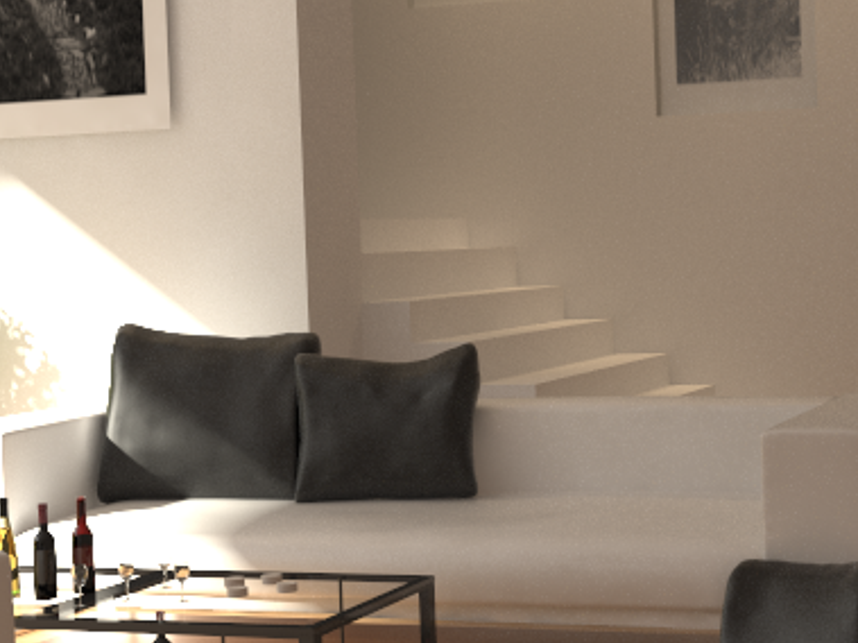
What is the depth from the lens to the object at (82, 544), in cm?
514.8
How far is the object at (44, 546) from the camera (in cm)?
507.9
